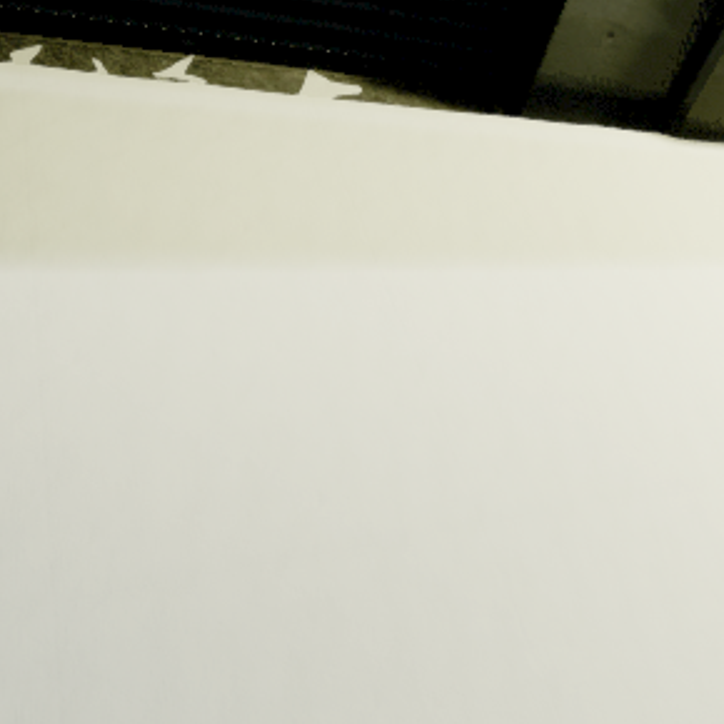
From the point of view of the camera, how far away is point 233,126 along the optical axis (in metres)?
3.82

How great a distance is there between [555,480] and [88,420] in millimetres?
1552

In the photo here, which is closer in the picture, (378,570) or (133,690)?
(133,690)

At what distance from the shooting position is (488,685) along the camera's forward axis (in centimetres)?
230

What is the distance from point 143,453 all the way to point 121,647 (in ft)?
1.98

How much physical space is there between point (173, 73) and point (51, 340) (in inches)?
78.4

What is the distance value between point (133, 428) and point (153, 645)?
0.70 m

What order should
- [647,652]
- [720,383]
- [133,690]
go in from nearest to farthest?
[133,690], [647,652], [720,383]

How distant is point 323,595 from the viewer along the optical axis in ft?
7.86

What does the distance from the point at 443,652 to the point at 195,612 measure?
700 mm

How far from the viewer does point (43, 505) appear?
2433 mm

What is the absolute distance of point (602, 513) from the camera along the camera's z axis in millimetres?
2798

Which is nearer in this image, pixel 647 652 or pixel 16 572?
pixel 16 572

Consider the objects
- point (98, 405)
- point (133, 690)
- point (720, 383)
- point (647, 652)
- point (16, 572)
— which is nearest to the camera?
point (133, 690)

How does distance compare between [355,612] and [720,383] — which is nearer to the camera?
[355,612]

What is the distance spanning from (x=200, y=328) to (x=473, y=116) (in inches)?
89.6

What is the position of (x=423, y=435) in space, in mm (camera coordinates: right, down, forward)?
(236, 264, 2869)

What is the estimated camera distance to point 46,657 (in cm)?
216

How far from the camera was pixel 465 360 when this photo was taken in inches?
124

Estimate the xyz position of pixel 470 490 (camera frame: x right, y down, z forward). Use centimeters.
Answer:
(39, 44, 274)

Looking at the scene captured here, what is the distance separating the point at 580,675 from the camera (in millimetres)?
2364

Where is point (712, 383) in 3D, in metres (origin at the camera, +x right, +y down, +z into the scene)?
(1.60, 0.10, 3.41)

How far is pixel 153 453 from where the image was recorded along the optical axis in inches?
103
